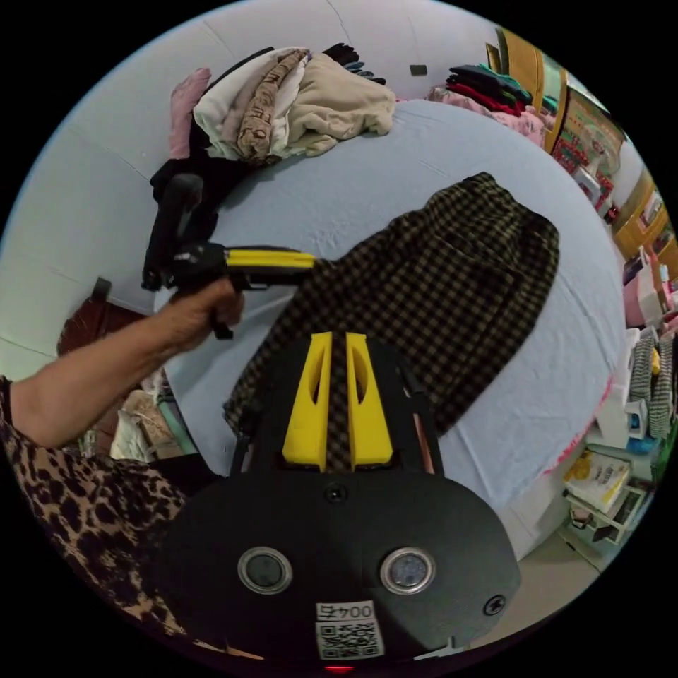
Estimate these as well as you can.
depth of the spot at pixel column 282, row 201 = 35.8 centimetres
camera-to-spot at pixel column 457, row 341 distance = 21.2 centimetres
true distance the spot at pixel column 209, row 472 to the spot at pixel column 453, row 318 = 50.7 centimetres
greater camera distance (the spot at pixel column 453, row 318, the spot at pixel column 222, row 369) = the spot at pixel column 222, row 369
